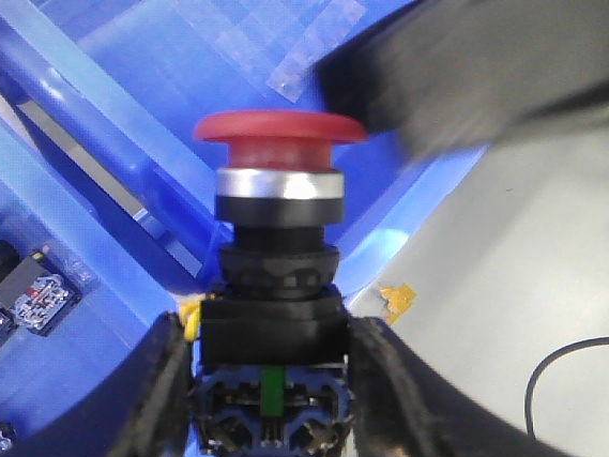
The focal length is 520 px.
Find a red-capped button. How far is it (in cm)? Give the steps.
Pixel: (272, 139)
Edge pixels: (194, 135), (341, 143)
Size in pixels = √((341 - 194)² + (143 - 135)²) = 147 px
Actual size ≈ 3.1 cm
Depth = focal length × actual size / size in pixels = 520 × 3.1 / 147 = 11.0 cm
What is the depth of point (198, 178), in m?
0.226
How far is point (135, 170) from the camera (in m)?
0.246
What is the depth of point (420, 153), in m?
0.107
